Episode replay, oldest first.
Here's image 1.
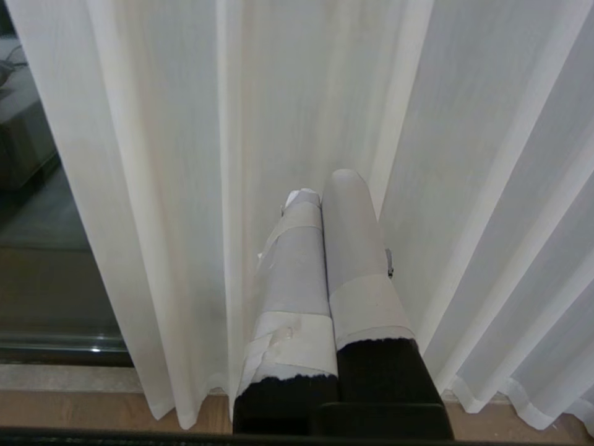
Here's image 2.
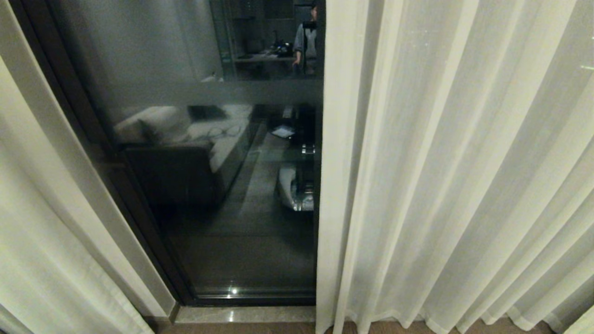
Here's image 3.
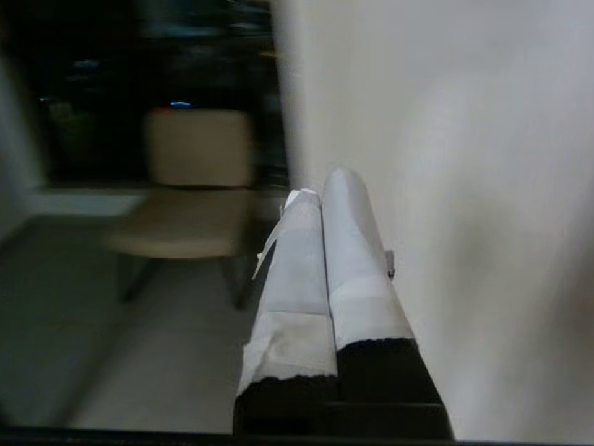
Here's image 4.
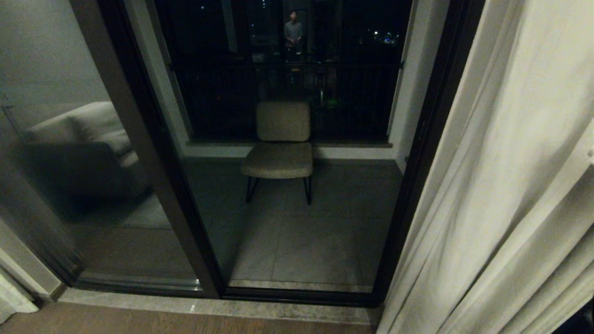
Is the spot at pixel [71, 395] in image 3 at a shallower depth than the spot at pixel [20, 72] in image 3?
yes
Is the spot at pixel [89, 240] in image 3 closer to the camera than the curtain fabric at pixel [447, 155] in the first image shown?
no
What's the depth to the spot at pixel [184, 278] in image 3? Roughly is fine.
2.03 m
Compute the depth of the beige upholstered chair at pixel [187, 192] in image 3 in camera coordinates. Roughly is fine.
2.11 m
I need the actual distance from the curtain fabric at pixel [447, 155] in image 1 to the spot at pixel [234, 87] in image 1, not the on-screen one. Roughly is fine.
0.33 m
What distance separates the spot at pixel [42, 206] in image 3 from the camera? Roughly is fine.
2.56 m
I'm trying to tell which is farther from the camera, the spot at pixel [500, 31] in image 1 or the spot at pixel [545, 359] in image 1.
the spot at pixel [545, 359] in image 1
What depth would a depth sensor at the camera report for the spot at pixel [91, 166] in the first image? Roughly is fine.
0.57 m
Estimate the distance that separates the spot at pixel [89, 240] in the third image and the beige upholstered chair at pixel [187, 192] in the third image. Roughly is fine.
0.73 m
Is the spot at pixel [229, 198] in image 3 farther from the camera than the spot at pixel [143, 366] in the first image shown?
yes
